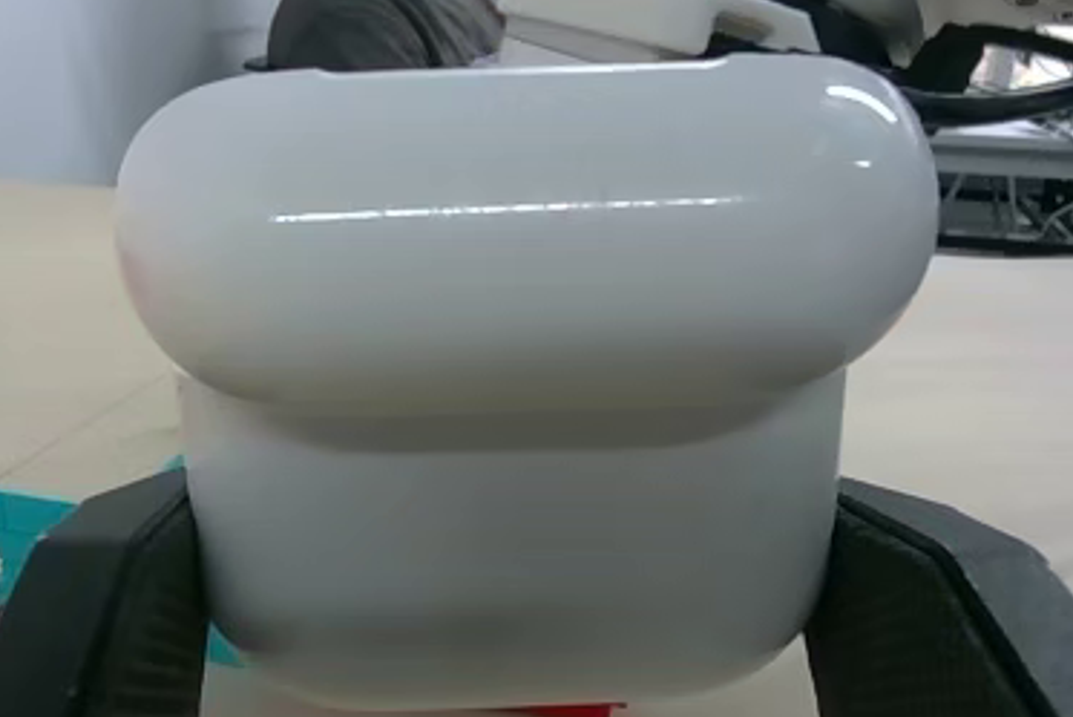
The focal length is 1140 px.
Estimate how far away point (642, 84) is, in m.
0.078
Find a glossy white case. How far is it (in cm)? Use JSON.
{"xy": [516, 332], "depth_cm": 7.3}
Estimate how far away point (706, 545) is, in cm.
8.3
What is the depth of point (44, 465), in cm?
42.4
